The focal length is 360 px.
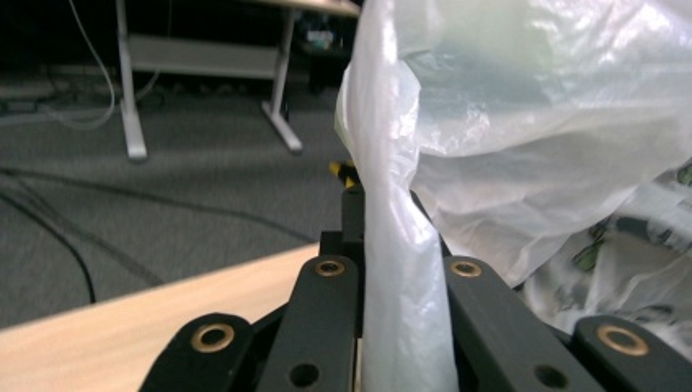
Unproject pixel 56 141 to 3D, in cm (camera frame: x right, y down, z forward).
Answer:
(-119.6, -22.7, 145.1)

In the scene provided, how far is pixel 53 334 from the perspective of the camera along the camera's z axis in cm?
32.5

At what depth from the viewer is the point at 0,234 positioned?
1075 millimetres

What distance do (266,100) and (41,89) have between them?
1.127 m

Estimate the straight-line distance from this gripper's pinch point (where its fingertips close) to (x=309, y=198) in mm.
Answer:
1535

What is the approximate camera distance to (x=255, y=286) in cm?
42.6

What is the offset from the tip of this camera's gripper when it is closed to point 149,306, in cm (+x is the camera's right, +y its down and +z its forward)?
(-21.6, 10.8, 25.7)

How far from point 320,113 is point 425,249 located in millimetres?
2373

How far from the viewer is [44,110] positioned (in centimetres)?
158.1

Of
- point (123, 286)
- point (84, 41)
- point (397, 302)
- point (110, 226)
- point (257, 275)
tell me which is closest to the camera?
point (397, 302)

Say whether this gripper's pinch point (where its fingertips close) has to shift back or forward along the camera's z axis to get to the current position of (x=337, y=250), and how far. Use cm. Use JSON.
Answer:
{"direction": "back", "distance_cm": 1.9}

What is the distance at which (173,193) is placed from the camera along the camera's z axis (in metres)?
1.411

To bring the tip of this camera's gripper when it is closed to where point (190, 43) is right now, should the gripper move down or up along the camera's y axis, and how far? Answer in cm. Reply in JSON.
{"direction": "up", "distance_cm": 73.4}

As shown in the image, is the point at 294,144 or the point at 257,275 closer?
the point at 257,275

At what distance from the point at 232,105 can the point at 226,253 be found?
1.170 metres

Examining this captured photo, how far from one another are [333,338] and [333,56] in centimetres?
212.8

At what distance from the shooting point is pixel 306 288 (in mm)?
70

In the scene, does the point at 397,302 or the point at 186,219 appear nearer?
the point at 397,302

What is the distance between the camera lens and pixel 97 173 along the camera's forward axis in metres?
1.377

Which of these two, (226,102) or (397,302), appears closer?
(397,302)

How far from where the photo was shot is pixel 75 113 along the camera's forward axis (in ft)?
5.345

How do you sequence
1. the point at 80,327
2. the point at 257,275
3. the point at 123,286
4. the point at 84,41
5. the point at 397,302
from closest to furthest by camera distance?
1. the point at 397,302
2. the point at 80,327
3. the point at 257,275
4. the point at 123,286
5. the point at 84,41

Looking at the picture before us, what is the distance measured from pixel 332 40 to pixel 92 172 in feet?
4.465

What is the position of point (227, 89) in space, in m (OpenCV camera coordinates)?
(-0.737, -0.668, 2.203)

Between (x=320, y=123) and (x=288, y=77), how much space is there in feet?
1.531

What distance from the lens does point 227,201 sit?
1.462 metres

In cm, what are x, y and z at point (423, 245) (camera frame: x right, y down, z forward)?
(1.5, 0.9, 6.8)
